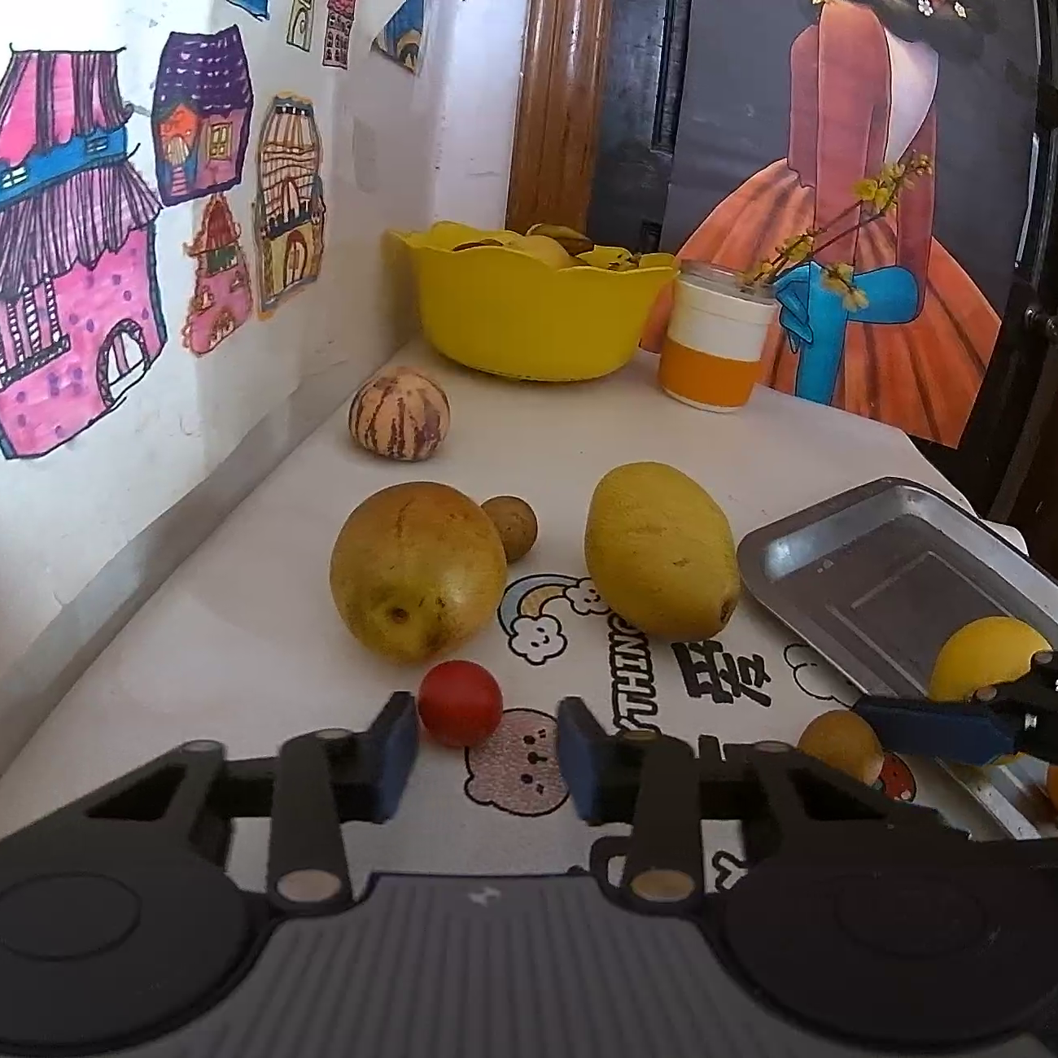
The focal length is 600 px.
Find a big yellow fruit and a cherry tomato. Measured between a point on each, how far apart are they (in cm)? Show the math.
Big yellow fruit: at (420, 567), depth ≈ 16.4 cm
Cherry tomato: at (461, 699), depth ≈ 15.7 cm
Offset across the image ≈ 3.7 cm
Depth offset = 16.4 - 15.7 = 0.7 cm
Total distance = √(offset across the image² + depth offset²) = √(3.7² + 0.7²) = 3.8 cm
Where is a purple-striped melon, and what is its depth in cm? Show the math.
Pixel: (397, 409)
Edges: (358, 390), (443, 439)
Apparent span = √((443 - 358)² + (439 - 390)²) = 98 px
Real span ≈ 4.9 cm
Distance from the camera = focal length × real span / apparent span = 600 × 4.9 / 98 = 30.0 cm
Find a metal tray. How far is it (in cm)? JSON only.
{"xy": [885, 567], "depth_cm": 26.0}
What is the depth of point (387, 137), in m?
0.325
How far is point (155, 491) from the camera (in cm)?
17.4
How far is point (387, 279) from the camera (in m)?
0.394
